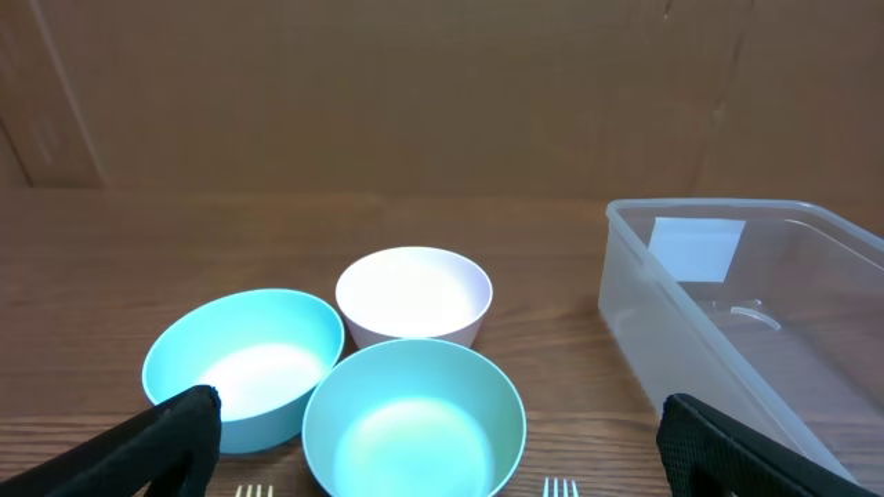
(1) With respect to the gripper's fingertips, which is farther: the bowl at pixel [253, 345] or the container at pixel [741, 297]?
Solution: the container
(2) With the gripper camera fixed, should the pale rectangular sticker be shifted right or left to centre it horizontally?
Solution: left
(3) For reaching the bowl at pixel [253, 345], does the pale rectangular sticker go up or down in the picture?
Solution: down
